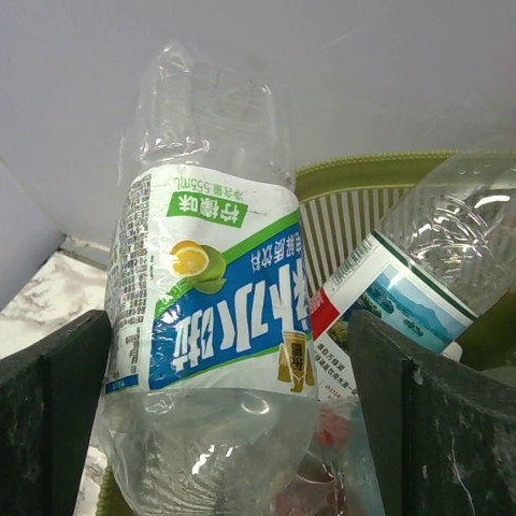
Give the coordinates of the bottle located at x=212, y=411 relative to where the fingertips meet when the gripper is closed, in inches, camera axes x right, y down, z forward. (-0.1, 0.8, -1.0)
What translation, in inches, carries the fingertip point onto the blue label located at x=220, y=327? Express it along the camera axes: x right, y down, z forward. (0.0, 0.0, -0.8)
